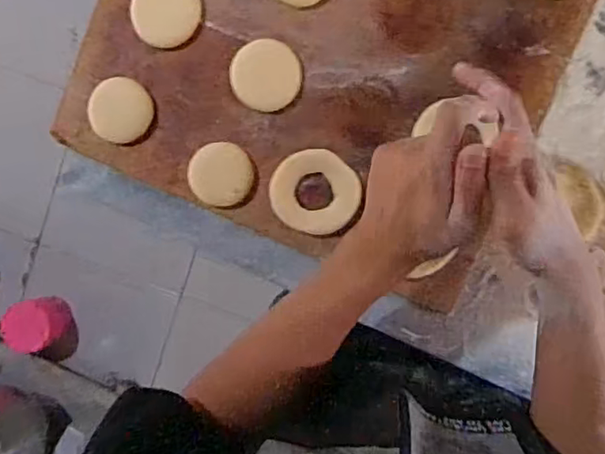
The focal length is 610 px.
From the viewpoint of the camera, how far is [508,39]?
0.556 meters

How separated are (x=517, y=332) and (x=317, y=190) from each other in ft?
0.761

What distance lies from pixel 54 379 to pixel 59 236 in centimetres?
37.6

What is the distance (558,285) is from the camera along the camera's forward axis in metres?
0.417

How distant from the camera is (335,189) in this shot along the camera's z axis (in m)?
0.579

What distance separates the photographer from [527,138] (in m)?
0.406

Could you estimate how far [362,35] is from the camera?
1.868 ft

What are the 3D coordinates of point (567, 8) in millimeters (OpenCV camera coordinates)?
(240, -198, 544)

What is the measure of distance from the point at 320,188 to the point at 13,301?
4.392 ft

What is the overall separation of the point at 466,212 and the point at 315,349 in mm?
165

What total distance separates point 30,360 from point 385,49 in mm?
1401

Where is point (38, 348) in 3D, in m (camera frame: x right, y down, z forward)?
(-0.691, 0.318, 1.612)

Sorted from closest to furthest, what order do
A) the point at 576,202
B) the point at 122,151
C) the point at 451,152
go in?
the point at 451,152 → the point at 576,202 → the point at 122,151

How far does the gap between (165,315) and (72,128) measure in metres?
1.116

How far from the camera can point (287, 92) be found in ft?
1.894

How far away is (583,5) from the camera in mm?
541

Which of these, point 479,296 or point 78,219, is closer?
point 479,296

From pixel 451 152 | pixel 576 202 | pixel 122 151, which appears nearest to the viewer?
pixel 451 152

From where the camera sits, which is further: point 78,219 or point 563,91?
point 78,219

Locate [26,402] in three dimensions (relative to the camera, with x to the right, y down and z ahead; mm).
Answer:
(-609, 387, 1360)

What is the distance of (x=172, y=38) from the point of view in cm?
58.3

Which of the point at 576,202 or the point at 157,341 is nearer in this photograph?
the point at 576,202

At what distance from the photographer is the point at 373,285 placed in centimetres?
46.5
